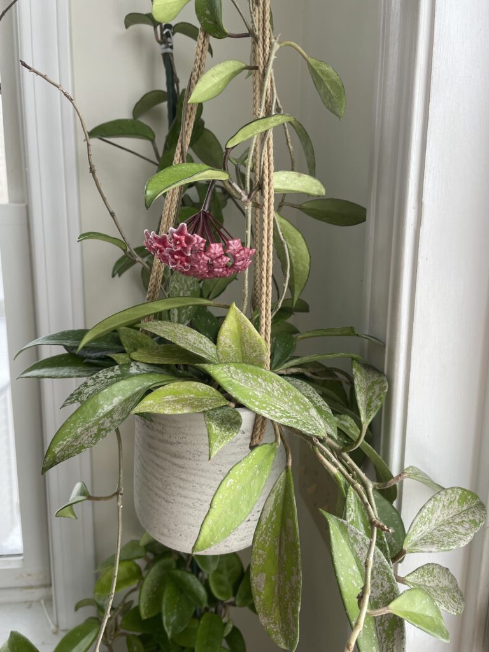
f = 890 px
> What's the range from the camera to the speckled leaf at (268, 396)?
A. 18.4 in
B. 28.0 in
B
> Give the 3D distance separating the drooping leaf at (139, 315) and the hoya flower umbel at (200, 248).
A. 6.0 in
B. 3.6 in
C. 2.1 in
B
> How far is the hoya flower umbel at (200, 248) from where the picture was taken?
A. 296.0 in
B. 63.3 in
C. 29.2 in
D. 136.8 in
C
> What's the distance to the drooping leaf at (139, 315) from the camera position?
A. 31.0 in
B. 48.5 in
A
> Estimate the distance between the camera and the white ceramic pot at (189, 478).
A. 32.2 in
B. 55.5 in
A
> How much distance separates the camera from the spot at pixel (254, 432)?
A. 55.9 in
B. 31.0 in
B
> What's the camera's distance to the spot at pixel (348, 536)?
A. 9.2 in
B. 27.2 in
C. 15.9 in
B
